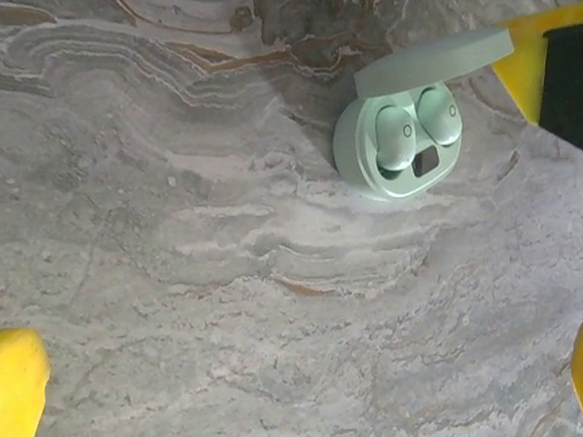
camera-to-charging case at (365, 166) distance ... 174 mm
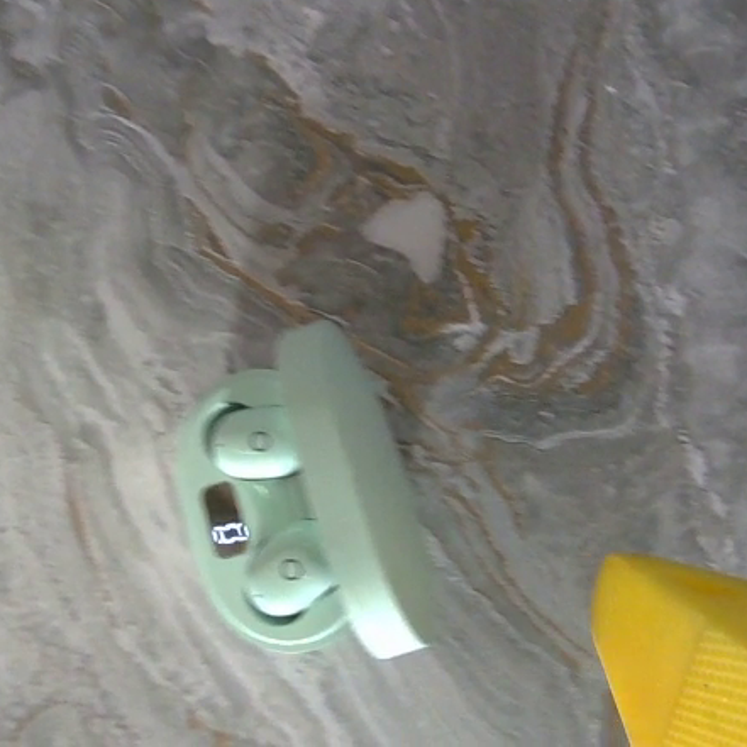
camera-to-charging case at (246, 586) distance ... 139 mm
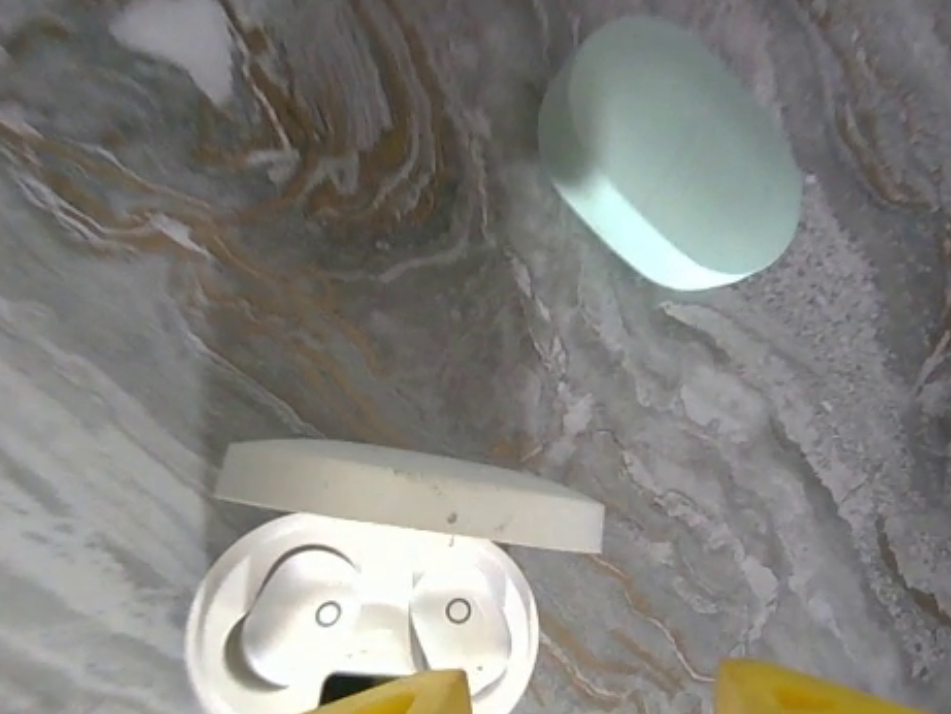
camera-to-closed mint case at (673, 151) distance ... 159 mm
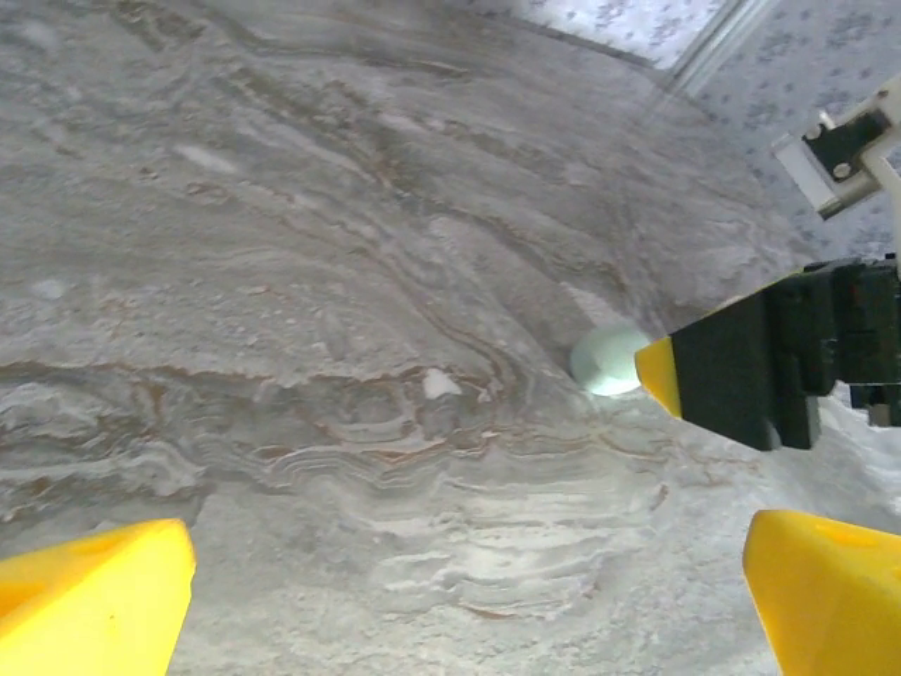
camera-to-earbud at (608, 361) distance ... 331 mm
